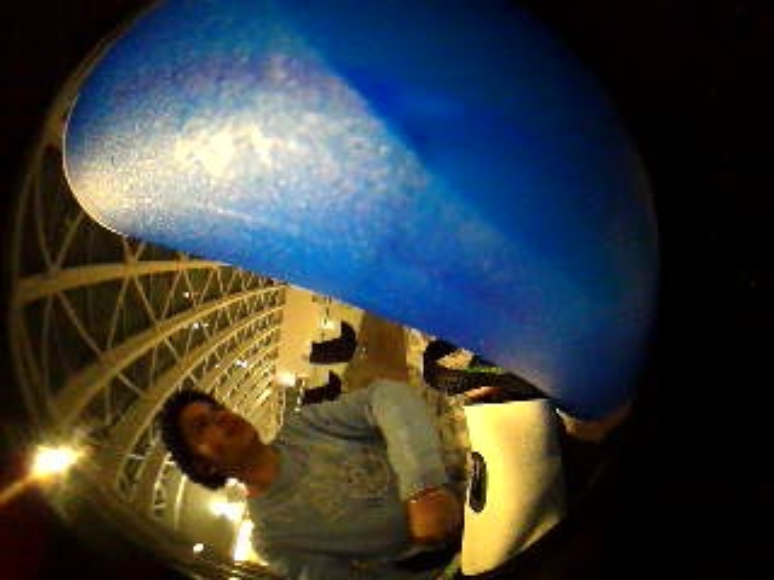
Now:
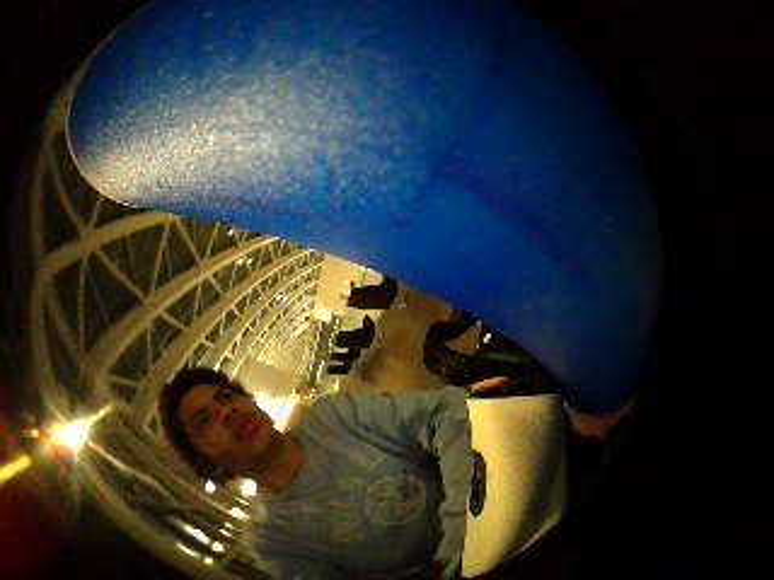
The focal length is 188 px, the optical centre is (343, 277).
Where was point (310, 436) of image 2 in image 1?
[283, 440]
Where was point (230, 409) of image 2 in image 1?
[223, 414]
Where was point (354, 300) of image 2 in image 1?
[317, 356]
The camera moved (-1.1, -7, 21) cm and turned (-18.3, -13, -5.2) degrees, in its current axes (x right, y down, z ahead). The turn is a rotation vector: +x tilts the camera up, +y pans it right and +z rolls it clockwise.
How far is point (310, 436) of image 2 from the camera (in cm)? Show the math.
Same point in image 1: (283, 440)
Lens distortion: too large to triangulate
Estimated depth: about 34.8 cm
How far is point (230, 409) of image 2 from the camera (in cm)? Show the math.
Same point in image 1: (223, 414)
Lens distortion: too large to triangulate
Estimated depth: about 27.6 cm
